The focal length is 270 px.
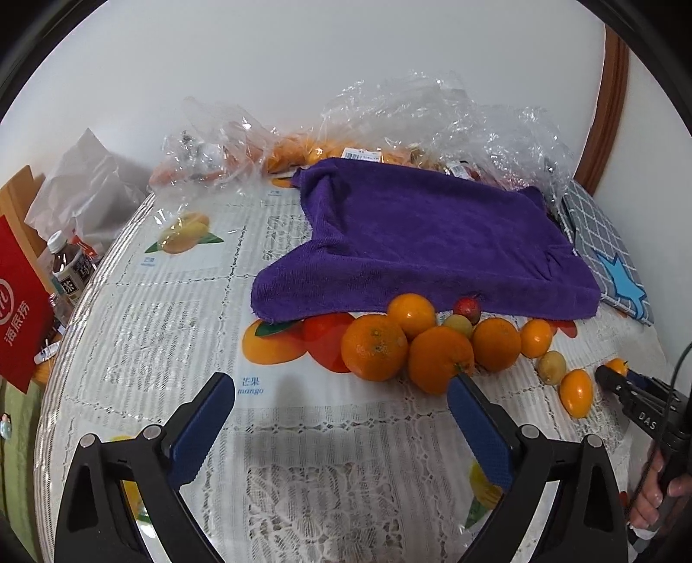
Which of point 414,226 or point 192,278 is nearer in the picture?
point 192,278

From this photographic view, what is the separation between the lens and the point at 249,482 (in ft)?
0.371

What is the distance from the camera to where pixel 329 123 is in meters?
0.349

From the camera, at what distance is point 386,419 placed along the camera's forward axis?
147 millimetres

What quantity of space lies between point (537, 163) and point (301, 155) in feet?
1.300

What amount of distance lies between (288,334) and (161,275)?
5.50 inches

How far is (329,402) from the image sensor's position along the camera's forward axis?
0.151 m

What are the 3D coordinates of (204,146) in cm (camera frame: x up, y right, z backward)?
(19.7, -17.5, -26.4)

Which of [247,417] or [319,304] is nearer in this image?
[247,417]

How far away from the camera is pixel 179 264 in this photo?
0.701 ft

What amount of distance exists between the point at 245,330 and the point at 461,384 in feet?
0.466

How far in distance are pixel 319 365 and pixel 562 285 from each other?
23.9cm

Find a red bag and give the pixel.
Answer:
[20, 302]

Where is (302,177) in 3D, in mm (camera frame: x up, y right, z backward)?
(129, -42, -255)

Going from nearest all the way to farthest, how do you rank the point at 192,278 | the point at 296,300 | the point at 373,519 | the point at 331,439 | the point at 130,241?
the point at 373,519 → the point at 331,439 → the point at 296,300 → the point at 192,278 → the point at 130,241

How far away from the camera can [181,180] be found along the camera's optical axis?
24.3cm

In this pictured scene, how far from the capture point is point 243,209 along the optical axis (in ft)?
0.910

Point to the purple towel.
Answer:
(428,242)

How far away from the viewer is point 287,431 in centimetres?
13.7
